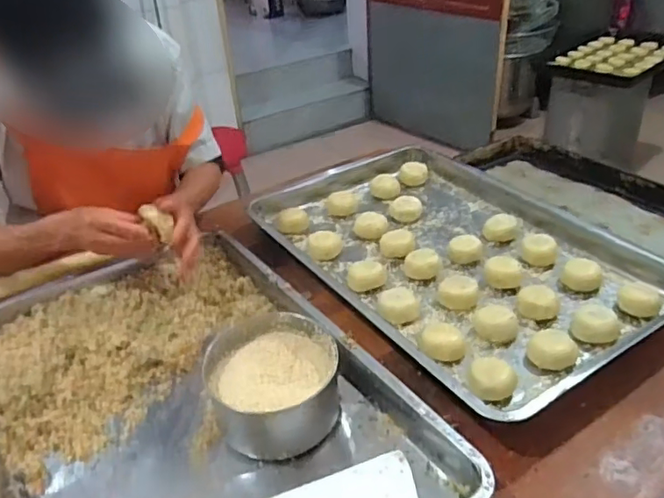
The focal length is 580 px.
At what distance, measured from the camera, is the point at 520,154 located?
4.443ft

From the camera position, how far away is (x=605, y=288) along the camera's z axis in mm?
766

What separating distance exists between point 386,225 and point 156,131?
40.4 cm

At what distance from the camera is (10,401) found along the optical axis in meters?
0.64

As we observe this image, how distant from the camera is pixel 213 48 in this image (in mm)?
2483

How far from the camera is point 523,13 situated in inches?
97.36

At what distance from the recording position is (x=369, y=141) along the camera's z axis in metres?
2.63

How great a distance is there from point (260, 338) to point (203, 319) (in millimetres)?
152

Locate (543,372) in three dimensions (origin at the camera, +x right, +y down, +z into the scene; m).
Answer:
(0.243, 0.142, 0.663)

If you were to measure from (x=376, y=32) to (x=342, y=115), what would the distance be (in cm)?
43.6

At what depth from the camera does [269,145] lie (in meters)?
2.71

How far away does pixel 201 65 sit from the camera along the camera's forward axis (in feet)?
8.26

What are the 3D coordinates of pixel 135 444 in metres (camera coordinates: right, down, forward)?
(-0.215, 0.214, 0.634)

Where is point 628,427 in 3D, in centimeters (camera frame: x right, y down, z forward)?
(31.0, 18.6, 60.2)

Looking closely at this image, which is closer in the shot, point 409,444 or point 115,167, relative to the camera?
point 409,444

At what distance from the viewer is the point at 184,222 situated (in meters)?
0.76

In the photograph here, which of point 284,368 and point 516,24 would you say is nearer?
point 284,368

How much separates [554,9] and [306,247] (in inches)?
83.95

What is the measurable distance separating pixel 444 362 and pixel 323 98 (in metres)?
2.27

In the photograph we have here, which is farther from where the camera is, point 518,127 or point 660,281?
point 518,127

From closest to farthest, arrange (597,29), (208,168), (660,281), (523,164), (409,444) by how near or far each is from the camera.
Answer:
(409,444)
(660,281)
(208,168)
(523,164)
(597,29)

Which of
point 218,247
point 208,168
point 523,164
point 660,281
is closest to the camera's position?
point 660,281

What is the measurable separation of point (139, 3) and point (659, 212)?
72.09 inches
